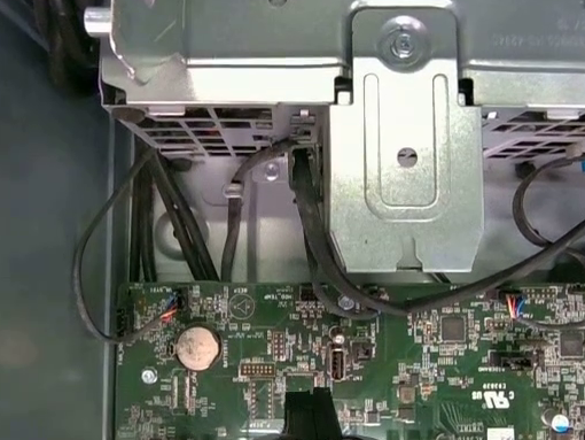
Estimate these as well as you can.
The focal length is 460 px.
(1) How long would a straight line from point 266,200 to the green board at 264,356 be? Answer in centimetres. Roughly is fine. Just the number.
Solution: 8
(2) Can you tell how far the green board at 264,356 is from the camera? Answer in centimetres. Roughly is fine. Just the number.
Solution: 22
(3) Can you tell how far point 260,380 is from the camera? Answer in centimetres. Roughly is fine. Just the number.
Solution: 22
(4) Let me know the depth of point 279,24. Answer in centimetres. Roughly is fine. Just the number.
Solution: 14
